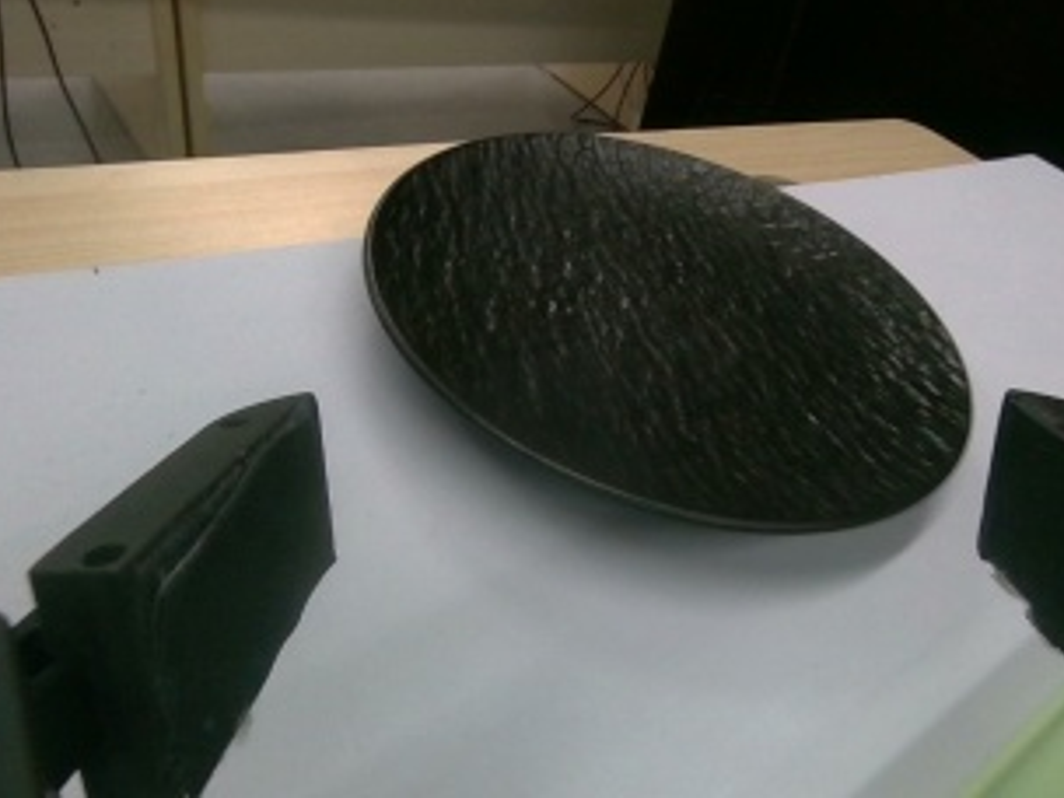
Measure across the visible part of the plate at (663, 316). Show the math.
Real span ≈ 19.8 cm
Edge pixels: (369, 232), (967, 431)
Span in pixels = √((967 − 369)² + (431 − 232)²) = 630 px
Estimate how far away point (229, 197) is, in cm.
31.3
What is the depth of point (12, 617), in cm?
14.8
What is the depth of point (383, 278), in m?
0.221
